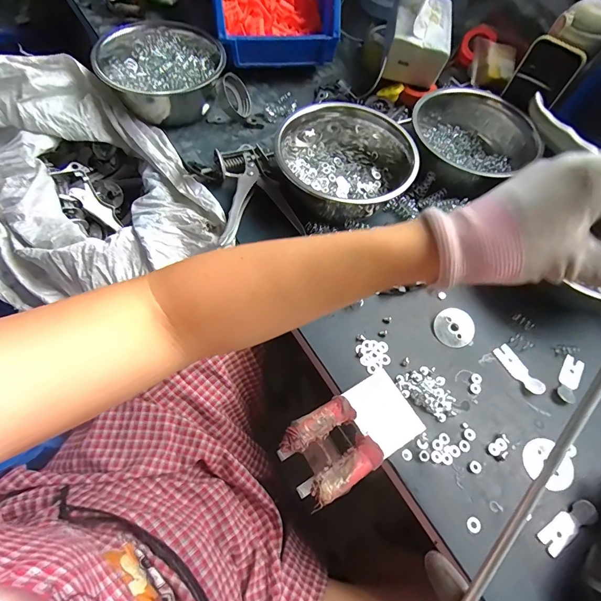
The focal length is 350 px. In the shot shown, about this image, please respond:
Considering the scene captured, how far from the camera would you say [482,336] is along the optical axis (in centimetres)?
42.8

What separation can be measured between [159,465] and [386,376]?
0.278 m

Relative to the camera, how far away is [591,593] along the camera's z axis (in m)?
0.298

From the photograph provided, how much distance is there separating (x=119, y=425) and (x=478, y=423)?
1.356ft

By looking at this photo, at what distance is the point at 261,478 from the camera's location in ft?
1.641

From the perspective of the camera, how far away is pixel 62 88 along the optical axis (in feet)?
1.658

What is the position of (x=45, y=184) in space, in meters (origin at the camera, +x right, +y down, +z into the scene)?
(-0.349, -0.159, 0.483)

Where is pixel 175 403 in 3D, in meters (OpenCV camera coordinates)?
(-0.158, 0.130, 0.446)

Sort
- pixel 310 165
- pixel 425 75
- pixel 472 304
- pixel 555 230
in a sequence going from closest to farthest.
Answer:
pixel 555 230 < pixel 472 304 < pixel 310 165 < pixel 425 75

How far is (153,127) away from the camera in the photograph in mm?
522

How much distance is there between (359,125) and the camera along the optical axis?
0.450m

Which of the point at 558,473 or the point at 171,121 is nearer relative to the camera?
the point at 558,473

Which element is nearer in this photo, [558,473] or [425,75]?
[558,473]

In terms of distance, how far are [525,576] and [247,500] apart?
306 mm

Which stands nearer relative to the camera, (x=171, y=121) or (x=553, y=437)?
(x=553, y=437)

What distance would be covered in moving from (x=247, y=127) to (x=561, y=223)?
48.5cm

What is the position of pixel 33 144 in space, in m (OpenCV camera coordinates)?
(-0.369, -0.216, 0.488)

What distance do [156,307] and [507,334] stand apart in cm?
40.0

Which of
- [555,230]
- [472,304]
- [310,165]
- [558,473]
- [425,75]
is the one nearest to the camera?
[555,230]

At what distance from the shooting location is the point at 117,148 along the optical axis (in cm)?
55.8

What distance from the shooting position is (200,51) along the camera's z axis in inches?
20.41

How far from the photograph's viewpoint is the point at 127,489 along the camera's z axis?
0.382 m

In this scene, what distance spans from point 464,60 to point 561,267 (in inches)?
25.51
